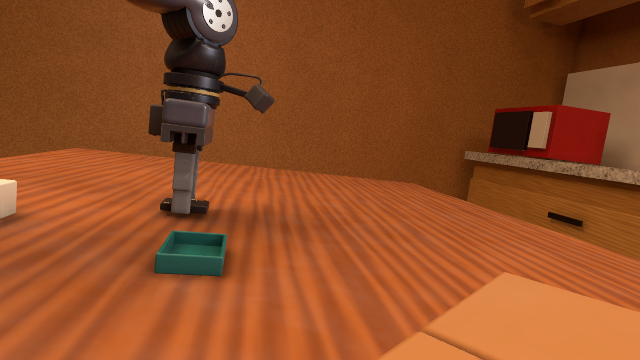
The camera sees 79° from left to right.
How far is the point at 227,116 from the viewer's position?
262.8 centimetres

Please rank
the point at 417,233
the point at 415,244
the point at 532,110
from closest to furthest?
the point at 415,244 < the point at 417,233 < the point at 532,110

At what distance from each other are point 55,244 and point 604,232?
2062mm

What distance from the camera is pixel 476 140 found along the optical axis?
3.01 meters

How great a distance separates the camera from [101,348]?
19.4 cm

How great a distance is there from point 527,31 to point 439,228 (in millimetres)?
3007

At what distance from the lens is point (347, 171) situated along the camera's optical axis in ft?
9.32

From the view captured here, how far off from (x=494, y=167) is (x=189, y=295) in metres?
2.72

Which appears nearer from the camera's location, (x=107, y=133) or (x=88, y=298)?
(x=88, y=298)

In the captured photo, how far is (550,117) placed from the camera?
82.87 inches

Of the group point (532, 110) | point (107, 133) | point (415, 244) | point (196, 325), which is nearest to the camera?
point (196, 325)

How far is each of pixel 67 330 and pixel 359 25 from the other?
9.171 feet

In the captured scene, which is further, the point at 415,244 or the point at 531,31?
the point at 531,31

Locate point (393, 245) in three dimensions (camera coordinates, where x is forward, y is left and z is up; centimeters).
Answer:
(46.3, -8.8, -7.8)

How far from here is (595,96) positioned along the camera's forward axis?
2714 millimetres

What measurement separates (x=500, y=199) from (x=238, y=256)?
7.909 ft

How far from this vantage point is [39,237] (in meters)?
0.34

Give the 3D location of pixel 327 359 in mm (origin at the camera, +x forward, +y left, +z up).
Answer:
(209, -4, -97)

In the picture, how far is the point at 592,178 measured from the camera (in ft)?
6.26

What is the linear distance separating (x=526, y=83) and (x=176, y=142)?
3.21 metres

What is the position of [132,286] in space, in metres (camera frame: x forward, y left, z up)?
(0.267, 0.129, -0.073)

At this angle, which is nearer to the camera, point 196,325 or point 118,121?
point 196,325

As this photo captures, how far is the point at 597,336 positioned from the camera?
74 mm
